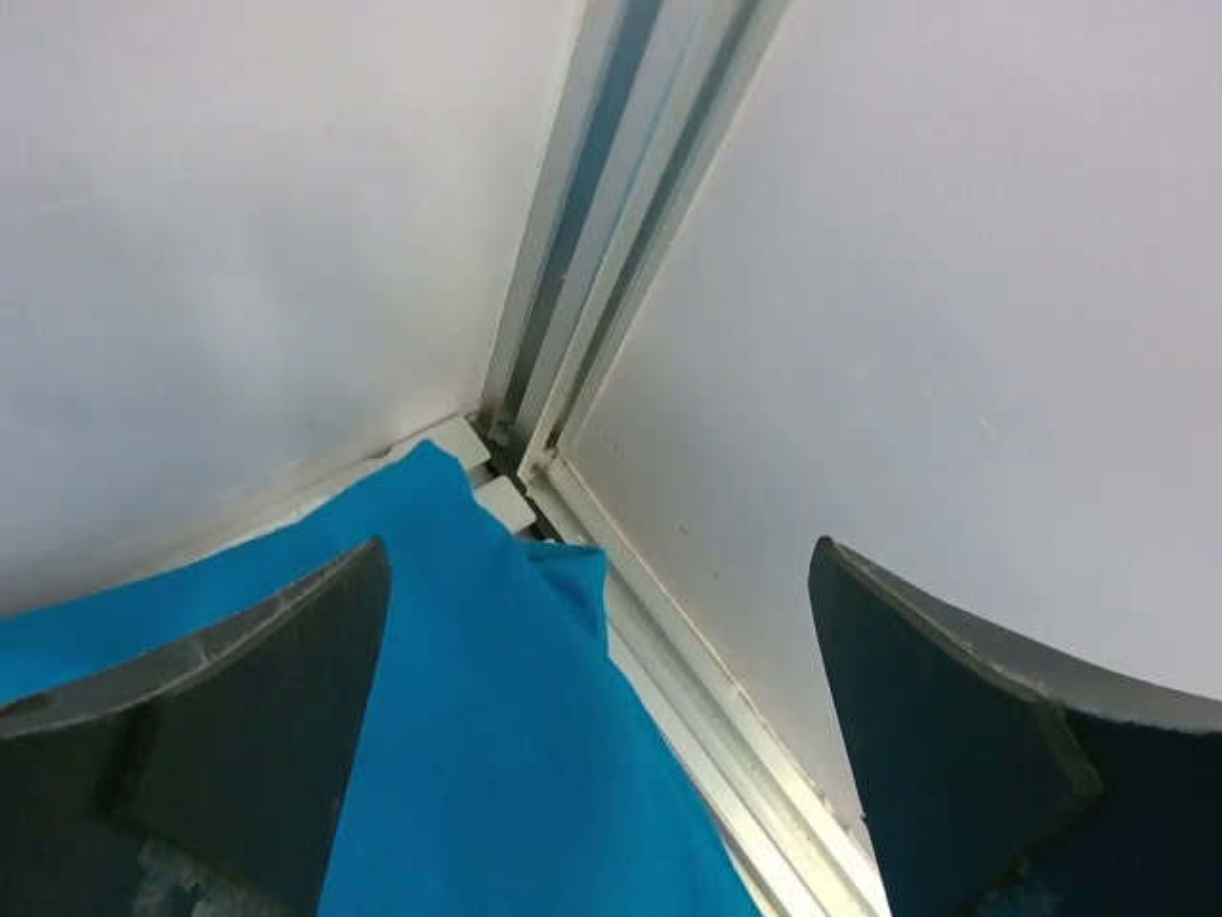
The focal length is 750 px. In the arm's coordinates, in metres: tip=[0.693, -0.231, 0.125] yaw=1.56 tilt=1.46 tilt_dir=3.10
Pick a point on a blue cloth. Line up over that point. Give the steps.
Blue cloth: at (520, 788)
Spot straight below the gripper: (514, 701)
Gap right in the picture: about 0.003 m
Gap up in the picture: about -0.024 m
Picture right, in the arm's axes = (cos(yaw), sin(yaw)) = (cos(1.56), sin(1.56)) = (0.011, 1.000)
Picture up, in the arm's axes = (-sin(yaw), cos(yaw)) = (-1.000, 0.011)
Move = gap right * picture right + gap up * picture up = 0.003 * (0.011, 1.000) + (-0.024) * (-1.000, 0.011) = (0.024, 0.003) m
New position = tip + move = (0.693, -0.231) + (0.024, 0.003) = (0.717, -0.228) m
Length of the move = sqrt(0.024^2 + 0.003^2) = 0.024 m
Lined up before moving (within 0.02 m)? 0.024 >= 0.02, so no
